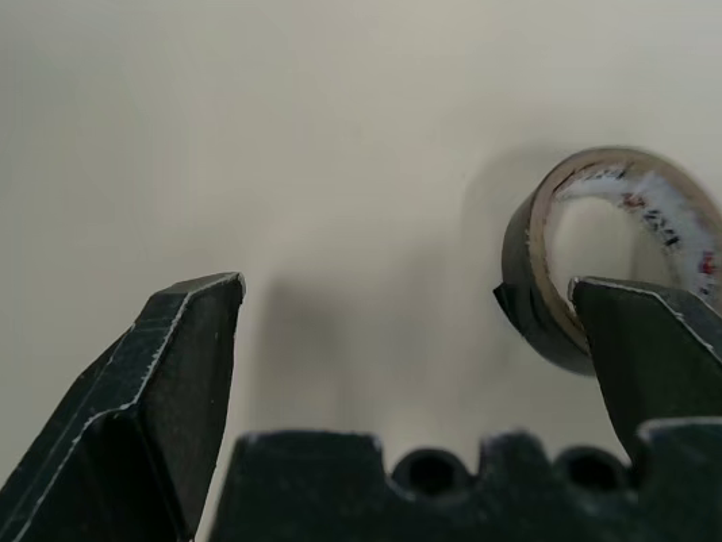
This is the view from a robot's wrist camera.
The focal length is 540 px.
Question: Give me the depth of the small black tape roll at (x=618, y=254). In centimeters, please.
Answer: Roughly 12.9 cm.

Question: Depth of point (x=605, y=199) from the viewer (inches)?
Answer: Roughly 5.2 in.

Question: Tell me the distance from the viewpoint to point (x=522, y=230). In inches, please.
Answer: Roughly 4.6 in.

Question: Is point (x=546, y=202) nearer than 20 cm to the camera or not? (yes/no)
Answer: Yes.

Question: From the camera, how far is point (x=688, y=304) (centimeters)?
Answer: Roughly 7.4 cm.

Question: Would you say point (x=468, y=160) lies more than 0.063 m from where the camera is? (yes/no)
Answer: Yes.

